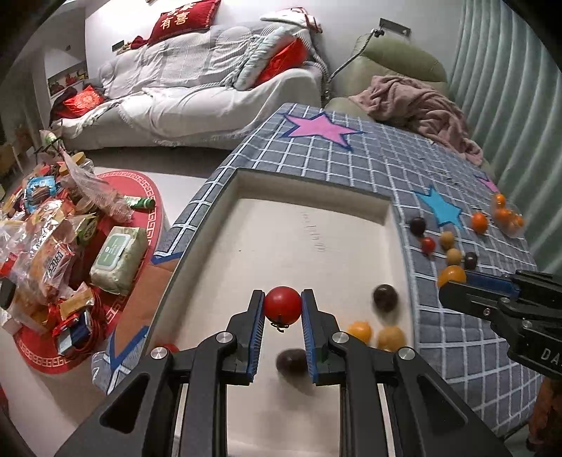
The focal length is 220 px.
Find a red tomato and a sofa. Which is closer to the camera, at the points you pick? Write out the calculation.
Red tomato: pixel (283, 305), depth ≈ 10.7 cm
Sofa: pixel (211, 88), depth ≈ 100.7 cm
Comparison: 10.7 < 100.7
Closer to the camera: red tomato
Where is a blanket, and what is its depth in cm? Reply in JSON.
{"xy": [414, 101], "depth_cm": 72.2}
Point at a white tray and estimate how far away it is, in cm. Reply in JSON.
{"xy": [308, 225], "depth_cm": 25.7}
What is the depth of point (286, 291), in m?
0.112
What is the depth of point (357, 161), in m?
0.378
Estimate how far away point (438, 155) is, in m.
0.480
